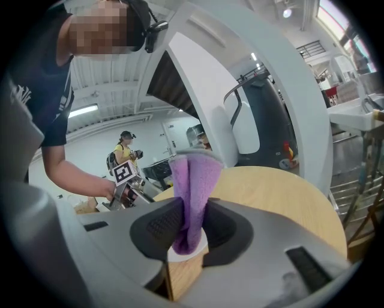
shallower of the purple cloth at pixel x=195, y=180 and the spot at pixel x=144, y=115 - the purple cloth at pixel x=195, y=180
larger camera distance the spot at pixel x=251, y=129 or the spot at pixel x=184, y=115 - the spot at pixel x=184, y=115
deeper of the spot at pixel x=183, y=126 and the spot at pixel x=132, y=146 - the spot at pixel x=183, y=126
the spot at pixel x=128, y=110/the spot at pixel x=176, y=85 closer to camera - the spot at pixel x=176, y=85
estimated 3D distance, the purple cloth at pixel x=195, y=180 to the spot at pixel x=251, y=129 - 1.03 metres
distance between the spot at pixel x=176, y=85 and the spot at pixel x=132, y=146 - 2.40 metres
